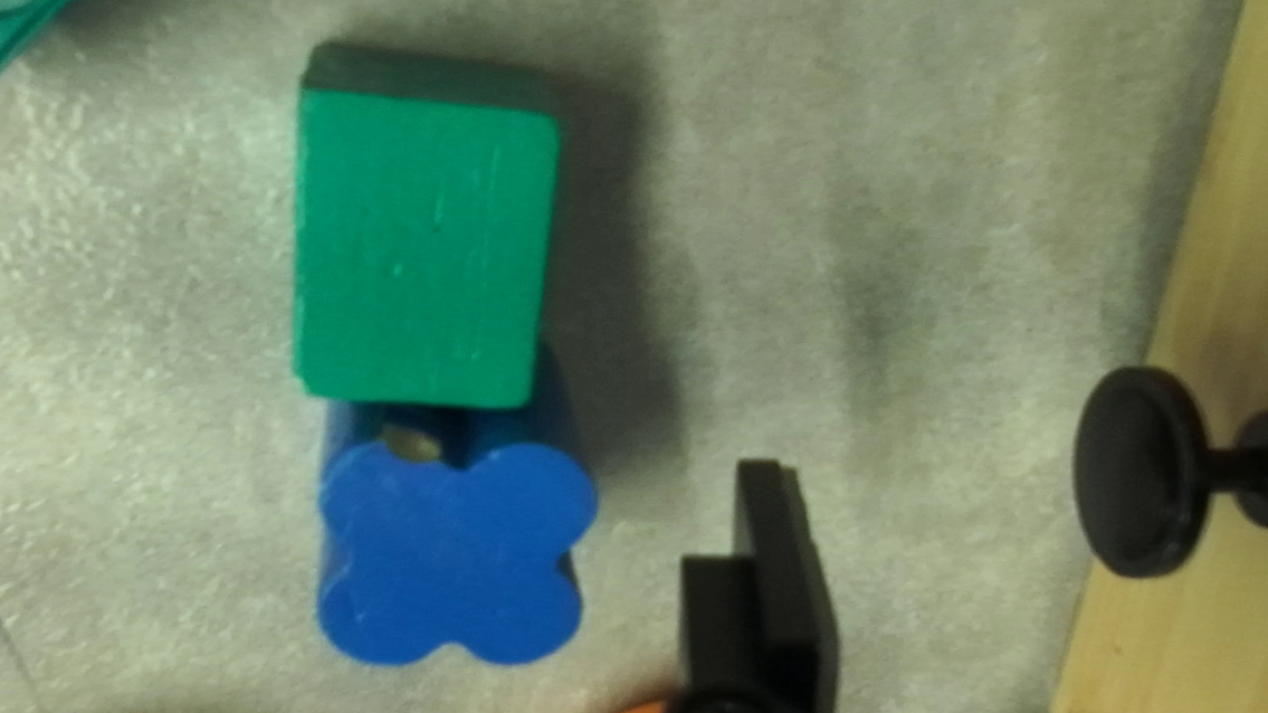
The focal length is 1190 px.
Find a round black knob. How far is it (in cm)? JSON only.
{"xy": [1152, 472], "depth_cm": 17.2}
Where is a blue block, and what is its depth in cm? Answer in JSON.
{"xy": [459, 493], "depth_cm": 15.9}
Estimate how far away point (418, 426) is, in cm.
16.1
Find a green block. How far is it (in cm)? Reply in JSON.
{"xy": [429, 133], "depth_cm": 14.3}
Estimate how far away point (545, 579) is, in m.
0.17
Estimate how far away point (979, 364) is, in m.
0.21
